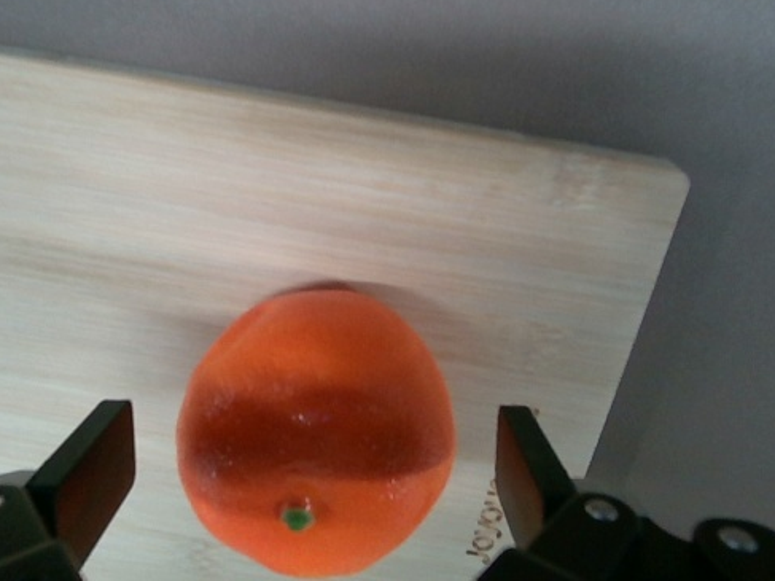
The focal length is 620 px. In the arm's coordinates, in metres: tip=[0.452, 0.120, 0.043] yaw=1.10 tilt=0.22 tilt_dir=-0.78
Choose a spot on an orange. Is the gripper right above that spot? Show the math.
Orange: at (315, 430)
Spot straight below the gripper: (316, 439)
Error right in the image ≈ 0.002 m
Error up in the image ≈ 0.014 m
Image right, in the arm's axes = (cos(yaw), sin(yaw)) = (cos(1.10), sin(1.10)) = (0.454, 0.891)
Image up, in the arm's axes = (-sin(yaw), cos(yaw)) = (-0.891, 0.454)
Move = error right × image right + error up × image up = 0.002 × (0.454, 0.891) + 0.014 × (-0.891, 0.454) = (-0.012, 0.008) m
New position = tip + move = (0.452, 0.120) + (-0.012, 0.008) = (0.440, 0.128) m
Length of the move = √((-0.012)² + 0.008²) = 0.014 m
Lined up (within 0.02 m)? 0.014 < 0.02, so yes
